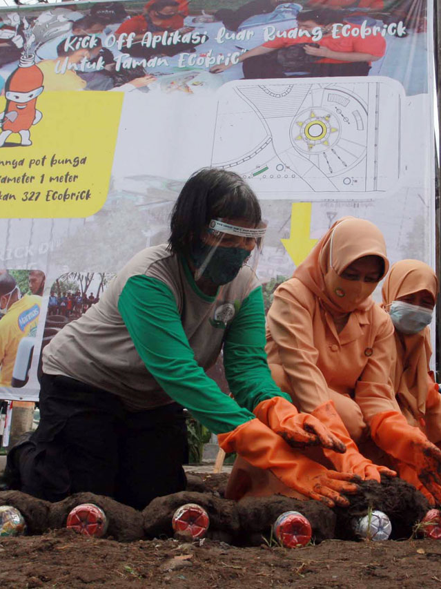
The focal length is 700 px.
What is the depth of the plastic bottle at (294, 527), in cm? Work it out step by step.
Endpoints: (272, 529), (312, 529)
True size ~ 11.1 cm
Size in the image = 312 - 272 = 40 px
Depth = focal length * true size / size in the image = 700 * 11.1 / 40 = 194.2 cm
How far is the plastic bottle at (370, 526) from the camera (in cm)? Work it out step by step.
Endpoints: (353, 526), (392, 526)
True size ~ 11.6 cm
Size in the image = 392 - 353 = 39 px
Depth = focal length * true size / size in the image = 700 * 11.6 / 39 = 208.2 cm
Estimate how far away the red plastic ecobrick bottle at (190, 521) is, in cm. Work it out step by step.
Endpoints: (171, 521), (209, 521)
True size ~ 10.7 cm
Size in the image = 209 - 171 = 38 px
Depth = focal length * true size / size in the image = 700 * 10.7 / 38 = 197.1 cm
